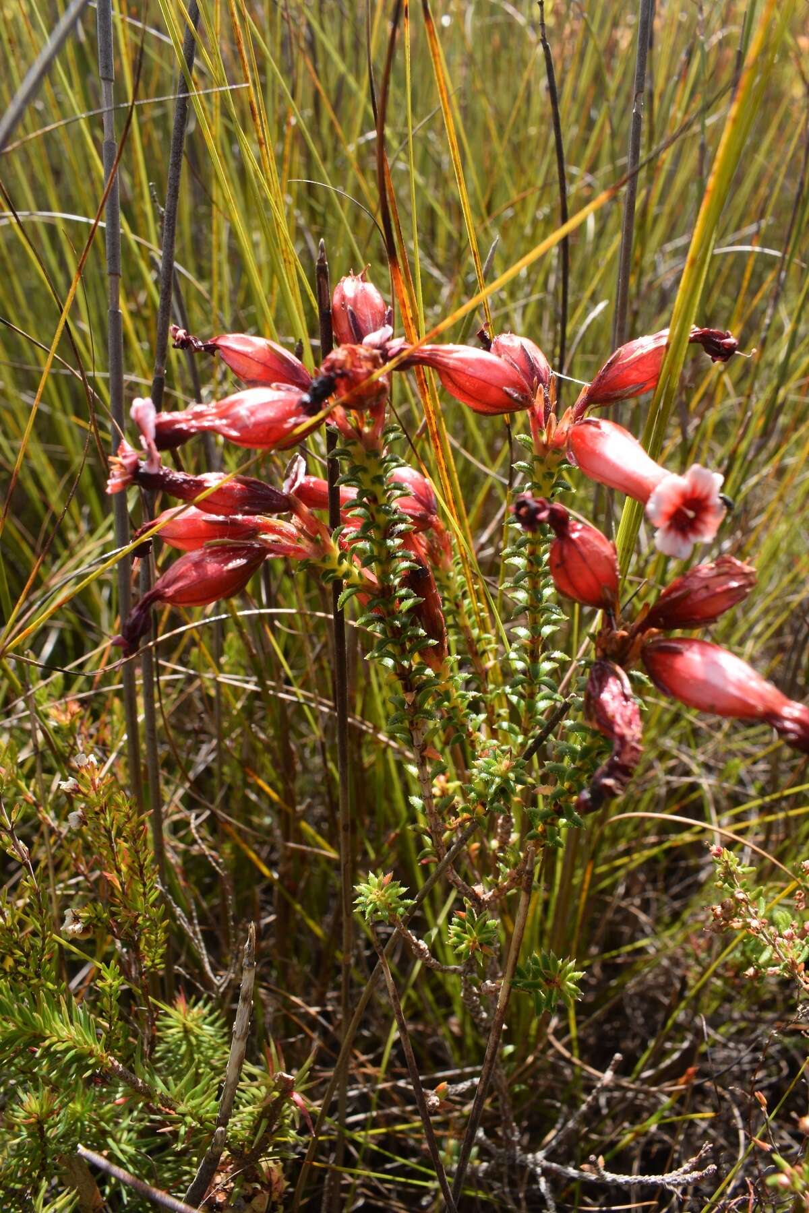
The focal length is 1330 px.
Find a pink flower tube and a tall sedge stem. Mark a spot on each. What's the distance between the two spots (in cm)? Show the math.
Pink flower tube: pixel (234, 420), depth ≈ 19.7 cm
Tall sedge stem: pixel (338, 706), depth ≈ 22.7 cm
Difference in the image plane ≈ 4.7 cm
Depth difference = 22.7 - 19.7 = 3.0 cm
Total distance = sqrt(difference in the image plane^2 + depth difference^2) = sqrt(4.7^2 + 3.0^2) = 5.6 cm
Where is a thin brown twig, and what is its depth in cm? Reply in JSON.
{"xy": [496, 1025], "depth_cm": 22.2}
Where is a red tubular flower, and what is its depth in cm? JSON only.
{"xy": [194, 485], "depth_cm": 21.2}
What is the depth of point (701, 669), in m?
0.190
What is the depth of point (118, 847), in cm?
23.5
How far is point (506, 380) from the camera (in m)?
0.208
